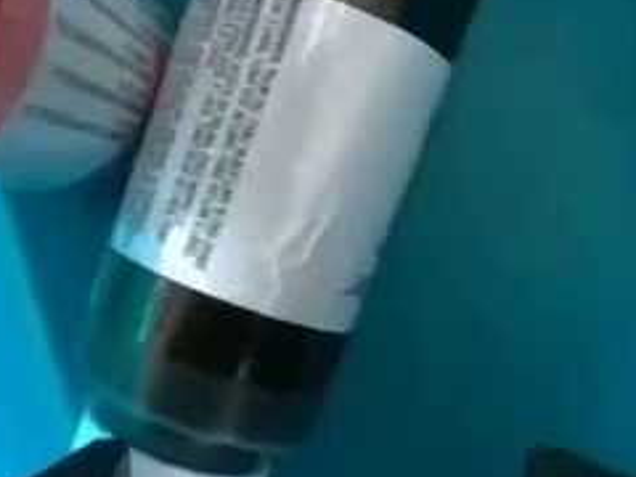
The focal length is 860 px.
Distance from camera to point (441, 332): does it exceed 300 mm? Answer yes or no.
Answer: No
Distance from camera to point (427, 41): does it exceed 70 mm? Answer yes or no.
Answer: Yes
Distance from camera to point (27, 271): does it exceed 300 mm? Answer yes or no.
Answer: No
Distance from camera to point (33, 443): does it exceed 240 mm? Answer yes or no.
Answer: No
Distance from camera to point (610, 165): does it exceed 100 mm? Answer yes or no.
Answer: Yes
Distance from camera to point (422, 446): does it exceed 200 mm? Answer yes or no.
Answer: No
